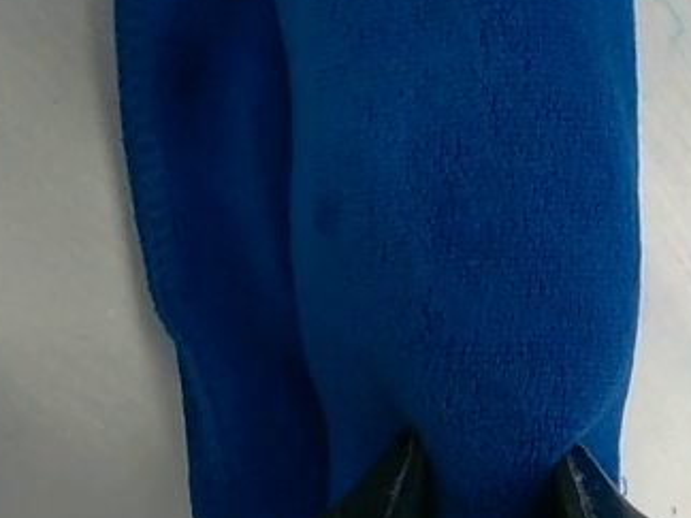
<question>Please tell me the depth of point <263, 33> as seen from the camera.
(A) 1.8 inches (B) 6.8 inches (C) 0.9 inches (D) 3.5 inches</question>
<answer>(B) 6.8 inches</answer>
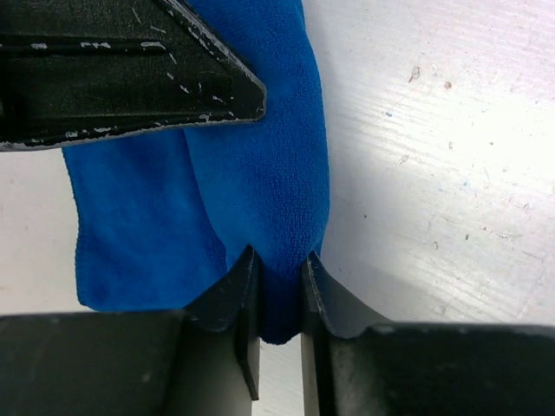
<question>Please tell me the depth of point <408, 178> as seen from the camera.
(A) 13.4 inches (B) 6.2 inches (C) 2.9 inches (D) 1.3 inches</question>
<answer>(B) 6.2 inches</answer>
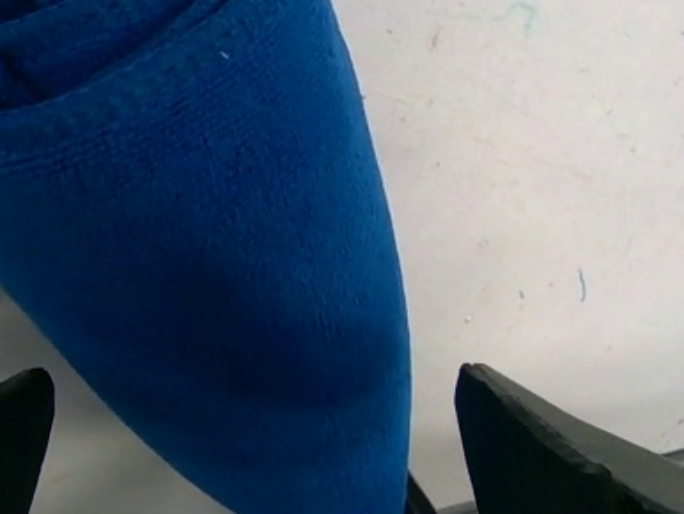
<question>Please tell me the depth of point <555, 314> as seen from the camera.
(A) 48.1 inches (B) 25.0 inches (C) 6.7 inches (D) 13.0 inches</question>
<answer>(D) 13.0 inches</answer>
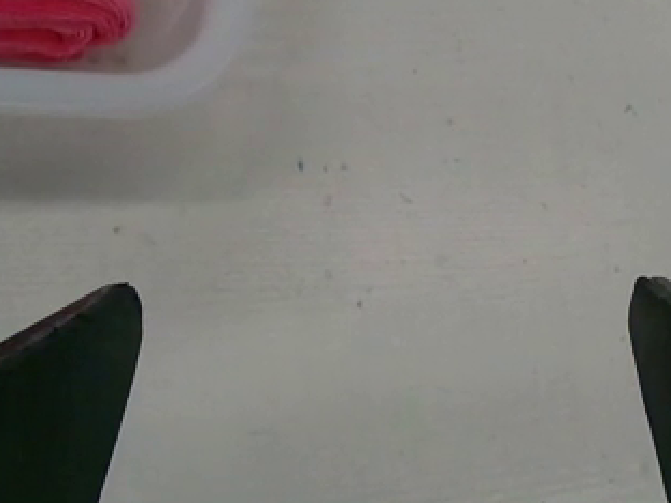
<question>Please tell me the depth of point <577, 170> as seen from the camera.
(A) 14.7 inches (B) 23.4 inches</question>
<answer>(A) 14.7 inches</answer>
